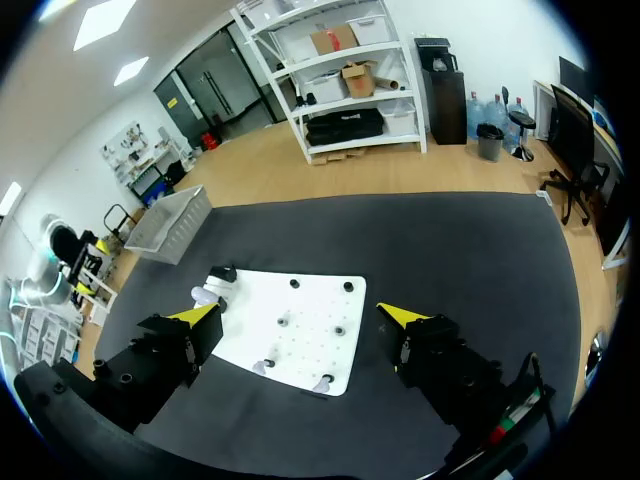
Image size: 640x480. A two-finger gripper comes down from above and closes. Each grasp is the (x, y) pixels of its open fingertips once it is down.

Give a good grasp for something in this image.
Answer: [[309, 380], [342, 386]]

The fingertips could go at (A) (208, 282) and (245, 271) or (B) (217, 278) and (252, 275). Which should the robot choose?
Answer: A

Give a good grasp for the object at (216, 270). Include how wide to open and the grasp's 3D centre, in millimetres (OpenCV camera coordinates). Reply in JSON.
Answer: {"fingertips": [[222, 287], [228, 266]], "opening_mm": 45, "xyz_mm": [-148, 79, 364]}

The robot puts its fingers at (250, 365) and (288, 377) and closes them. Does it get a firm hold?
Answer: Yes

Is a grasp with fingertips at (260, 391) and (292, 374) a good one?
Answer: No

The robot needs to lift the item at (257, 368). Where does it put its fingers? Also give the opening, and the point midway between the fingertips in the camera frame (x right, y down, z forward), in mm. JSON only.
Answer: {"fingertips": [[263, 349], [271, 388]], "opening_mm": 56, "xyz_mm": [-50, 171, 227]}

